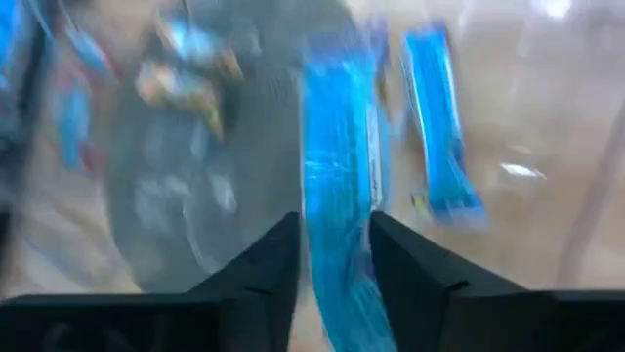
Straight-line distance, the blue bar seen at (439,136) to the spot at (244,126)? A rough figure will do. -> 7 inches
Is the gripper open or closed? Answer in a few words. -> Partly open, around an item
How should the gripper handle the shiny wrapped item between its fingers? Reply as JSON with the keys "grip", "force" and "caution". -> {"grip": "close the fingers on both long sides of the item", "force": "gentle", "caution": "the wrapper looks thin and slick, so avoid crushing or tearing it and check that it doesn't slip"}
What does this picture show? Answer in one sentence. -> A blurry view from a gripper shows its dark fingers around a shiny blue wrapped item, with other wrapped items and a round grey surface on a light brown surface.
